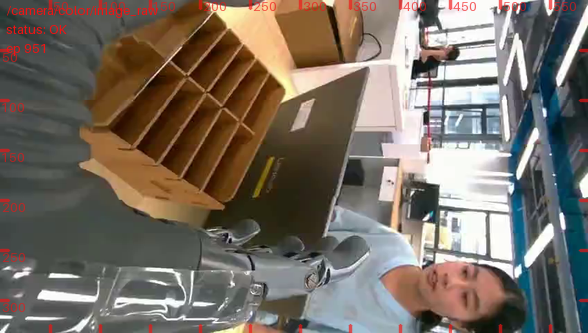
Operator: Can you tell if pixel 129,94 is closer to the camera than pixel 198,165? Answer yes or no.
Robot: yes
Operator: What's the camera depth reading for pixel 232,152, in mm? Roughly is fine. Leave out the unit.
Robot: 361
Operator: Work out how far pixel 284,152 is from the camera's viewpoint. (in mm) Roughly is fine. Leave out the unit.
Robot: 435
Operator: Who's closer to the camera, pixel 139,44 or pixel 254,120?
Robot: pixel 139,44
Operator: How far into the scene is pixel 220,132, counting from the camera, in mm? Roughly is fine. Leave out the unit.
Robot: 347
